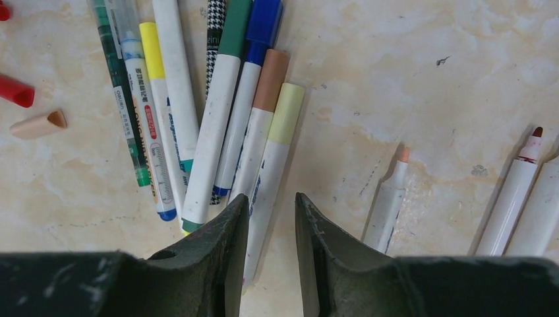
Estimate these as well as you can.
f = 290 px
**Question:** How far back from the lens is the white pen barrel seen at (513, 193)? Tell me briefly.
**Answer:** The white pen barrel seen at (513, 193) is at a depth of 0.135 m.

**Question:** Let me know the length of the brown cap seen at (276, 61). Tell me briefly.
**Answer:** The span of the brown cap seen at (276, 61) along its longest direction is 0.031 m.

**Question:** How far should the jaws open to grab the brown cap seen at (276, 61)? Tell me briefly.
**Answer:** The span of the brown cap seen at (276, 61) from edge to edge is 0.012 m.

